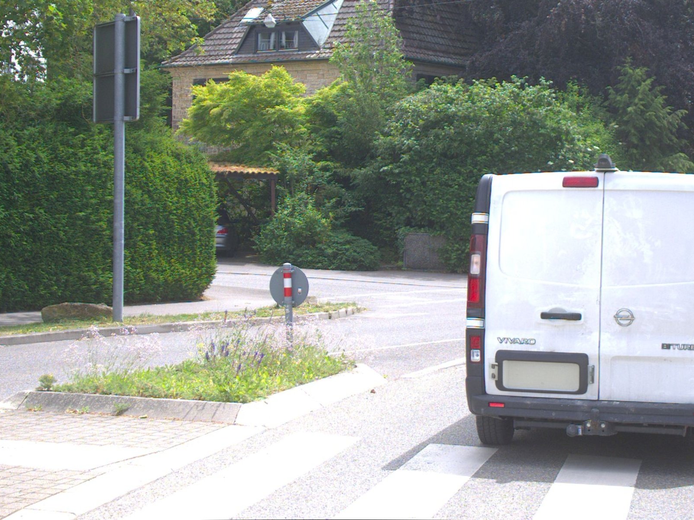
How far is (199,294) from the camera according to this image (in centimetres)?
2837

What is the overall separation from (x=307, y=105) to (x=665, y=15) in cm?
1643

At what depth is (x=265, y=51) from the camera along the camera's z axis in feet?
177

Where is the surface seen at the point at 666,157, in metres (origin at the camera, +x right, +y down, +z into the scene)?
(9.81, -3.13, 45.76)

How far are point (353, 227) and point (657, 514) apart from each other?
118ft

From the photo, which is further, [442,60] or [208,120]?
[442,60]

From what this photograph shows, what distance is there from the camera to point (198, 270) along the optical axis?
28.3 meters

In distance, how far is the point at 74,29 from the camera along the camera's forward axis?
2169cm

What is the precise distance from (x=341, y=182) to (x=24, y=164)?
22429mm

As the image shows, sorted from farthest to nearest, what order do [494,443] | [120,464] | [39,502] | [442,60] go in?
[442,60]
[494,443]
[120,464]
[39,502]

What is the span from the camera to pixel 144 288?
1069 inches

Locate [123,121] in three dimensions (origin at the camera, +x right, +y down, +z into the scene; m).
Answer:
(-3.35, -2.07, 22.29)

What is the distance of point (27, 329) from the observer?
20395 millimetres

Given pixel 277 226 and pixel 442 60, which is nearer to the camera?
pixel 277 226

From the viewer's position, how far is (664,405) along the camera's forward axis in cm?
926

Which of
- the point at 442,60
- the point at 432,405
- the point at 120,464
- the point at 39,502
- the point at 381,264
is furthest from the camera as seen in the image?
the point at 442,60

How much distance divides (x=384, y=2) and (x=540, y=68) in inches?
227

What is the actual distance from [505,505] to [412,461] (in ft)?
5.10

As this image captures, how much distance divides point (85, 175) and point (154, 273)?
8.42 feet

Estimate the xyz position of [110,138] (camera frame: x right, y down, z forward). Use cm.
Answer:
(-421, -215, 2642)

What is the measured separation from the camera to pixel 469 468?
9.75 m

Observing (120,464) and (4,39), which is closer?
(120,464)

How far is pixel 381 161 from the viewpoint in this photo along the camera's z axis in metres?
44.4
